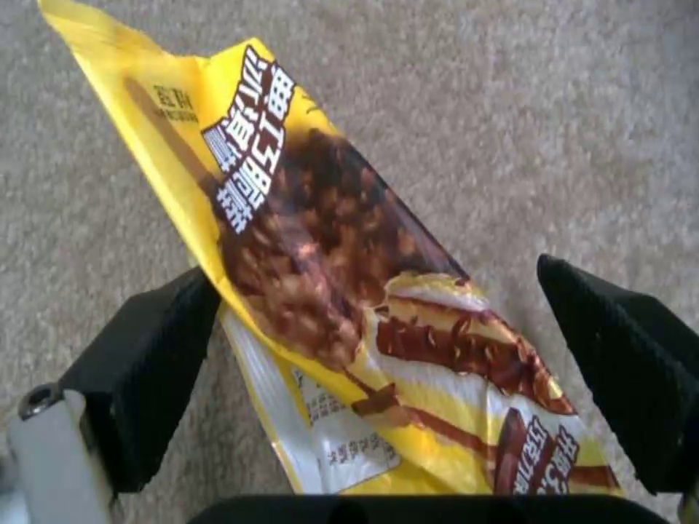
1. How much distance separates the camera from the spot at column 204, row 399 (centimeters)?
13.1 cm.
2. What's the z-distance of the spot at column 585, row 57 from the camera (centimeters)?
16.3 cm.
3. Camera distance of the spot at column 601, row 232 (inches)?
5.9 in.
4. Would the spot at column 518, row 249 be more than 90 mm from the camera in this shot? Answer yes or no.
Yes.
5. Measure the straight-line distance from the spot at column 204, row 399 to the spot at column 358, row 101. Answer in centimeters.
11.0 cm.
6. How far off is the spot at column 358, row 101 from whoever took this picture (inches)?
6.1 in.
